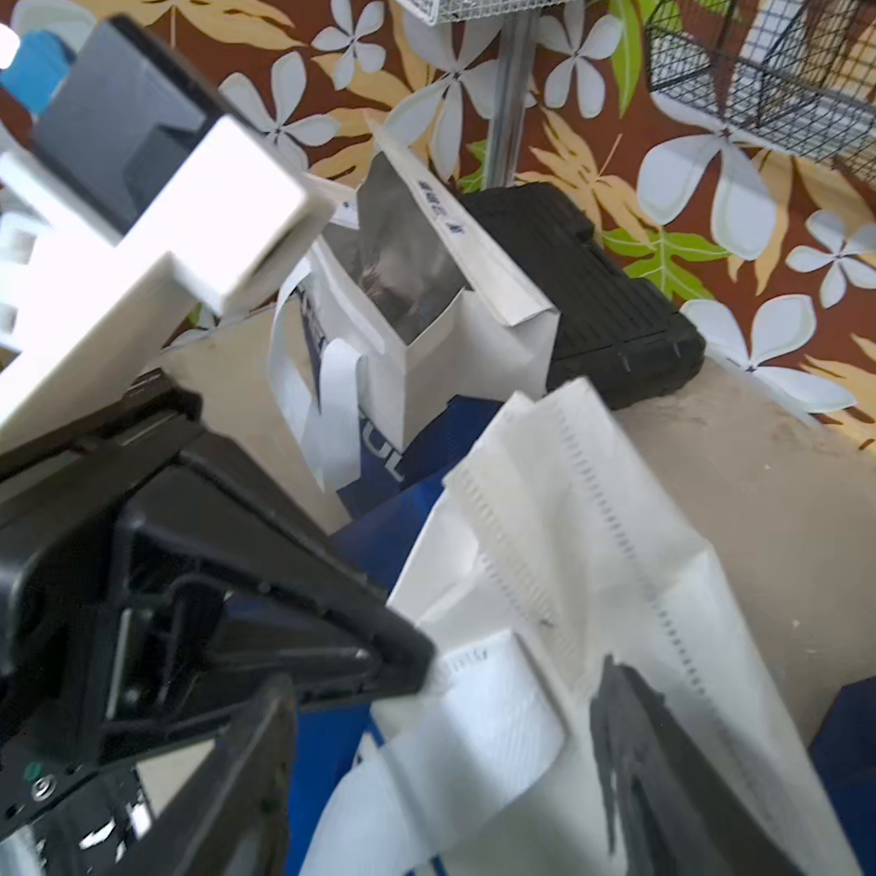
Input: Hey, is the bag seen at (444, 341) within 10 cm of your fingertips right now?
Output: Nope
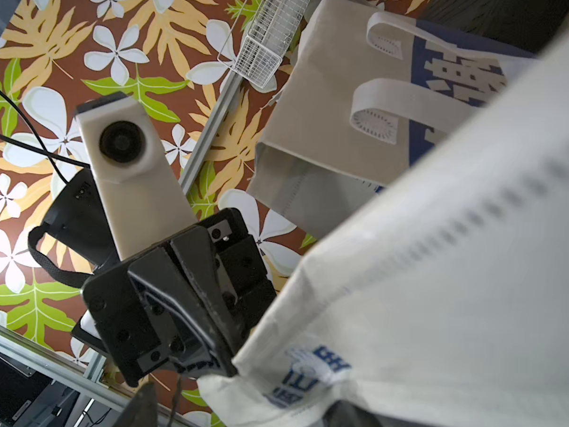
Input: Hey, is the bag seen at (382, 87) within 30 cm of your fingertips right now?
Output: Yep
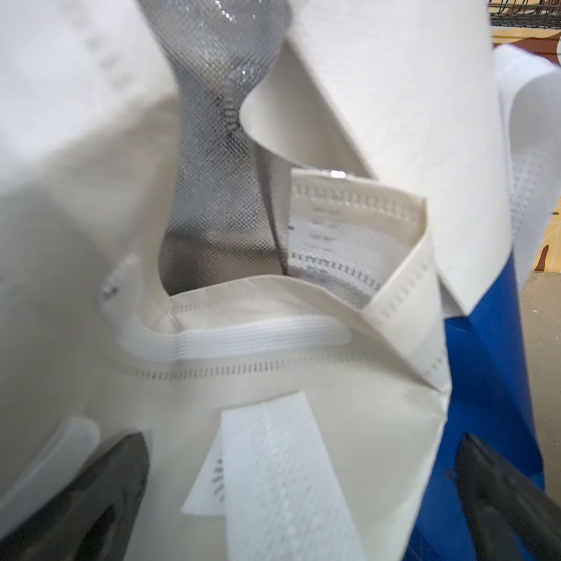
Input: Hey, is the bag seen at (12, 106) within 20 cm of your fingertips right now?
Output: Yep
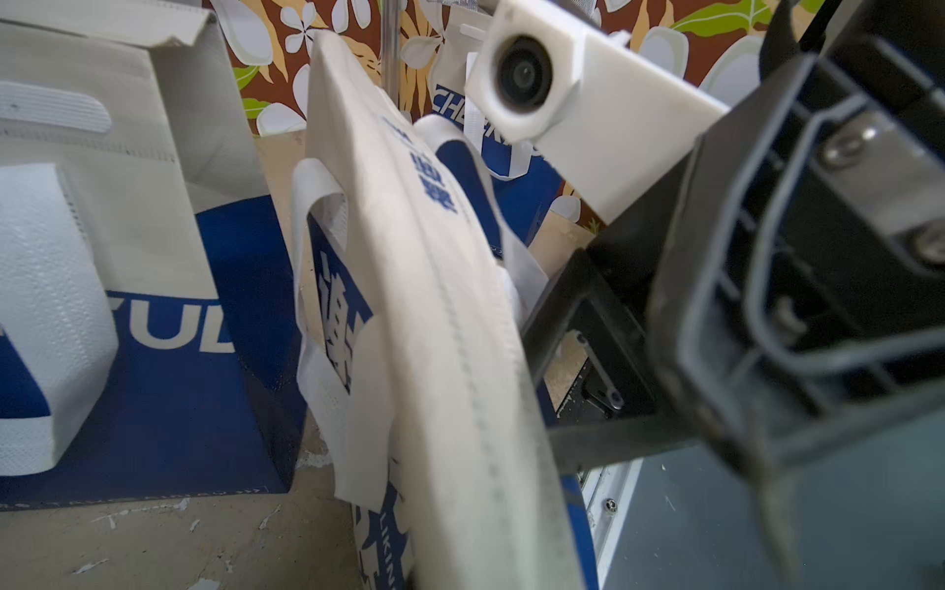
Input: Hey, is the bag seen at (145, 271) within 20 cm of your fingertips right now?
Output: Yep
